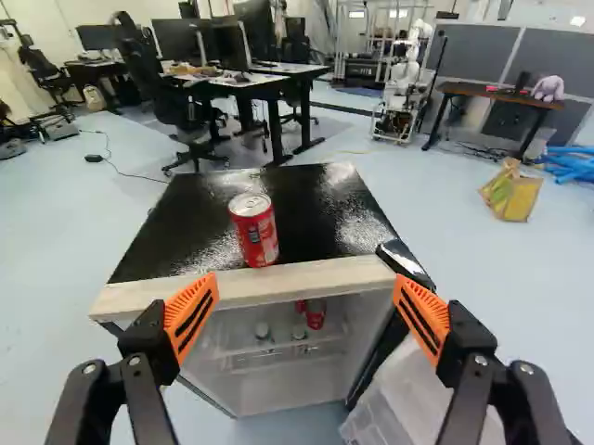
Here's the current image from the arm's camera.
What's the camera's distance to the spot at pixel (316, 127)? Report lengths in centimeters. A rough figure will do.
338 centimeters.
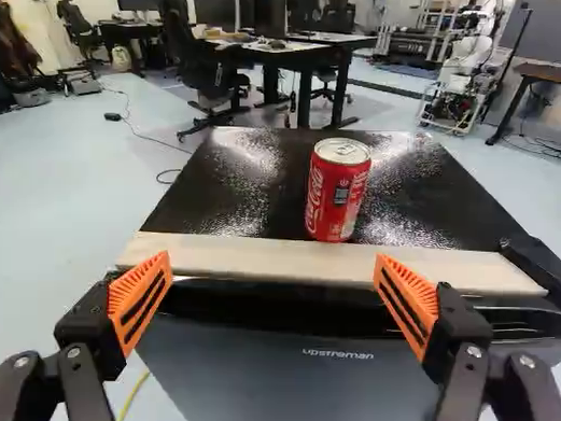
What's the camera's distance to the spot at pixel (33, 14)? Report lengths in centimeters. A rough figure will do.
386 centimeters.
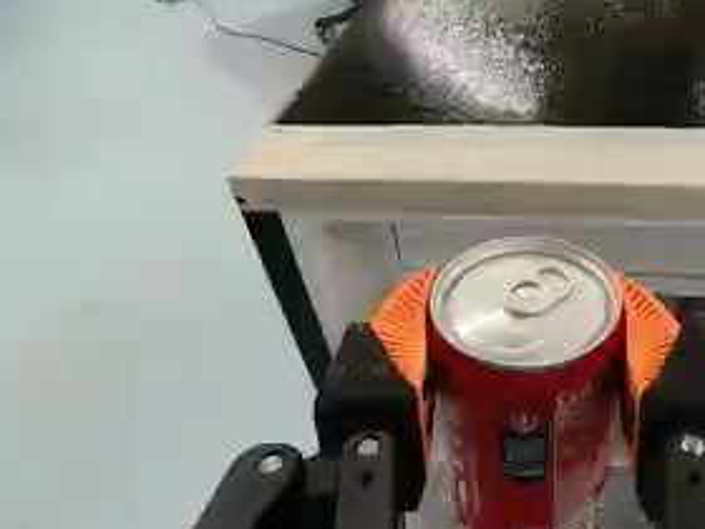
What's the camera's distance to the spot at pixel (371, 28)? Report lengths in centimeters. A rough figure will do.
43 centimeters.
